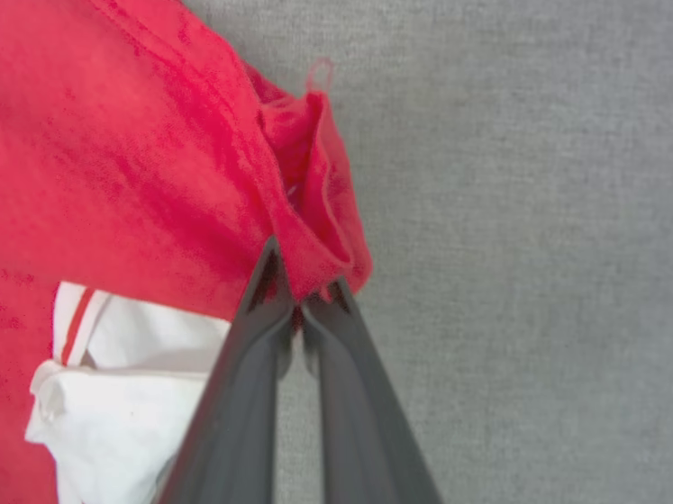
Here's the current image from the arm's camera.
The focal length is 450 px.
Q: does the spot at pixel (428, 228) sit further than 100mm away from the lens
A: yes
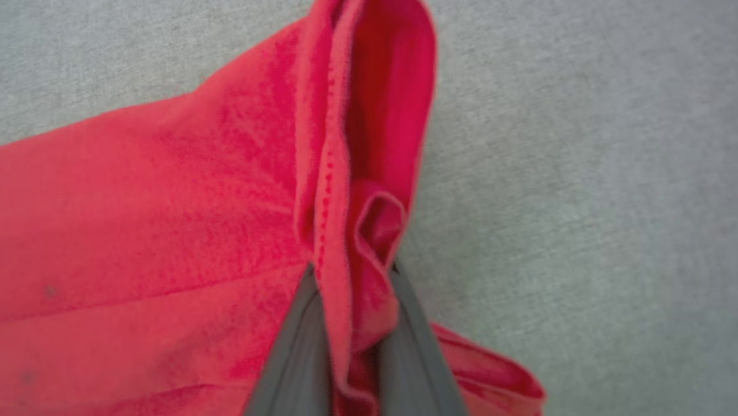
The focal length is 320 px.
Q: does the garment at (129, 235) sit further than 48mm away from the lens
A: yes
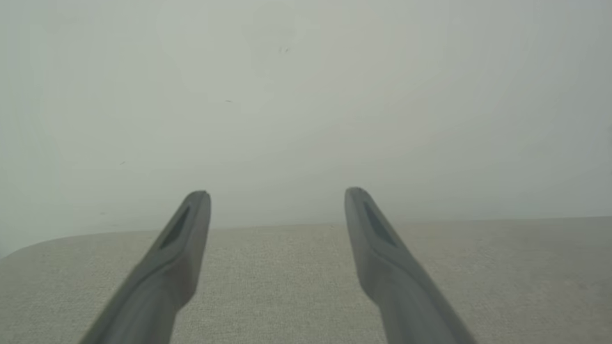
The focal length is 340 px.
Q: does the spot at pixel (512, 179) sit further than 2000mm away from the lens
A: no
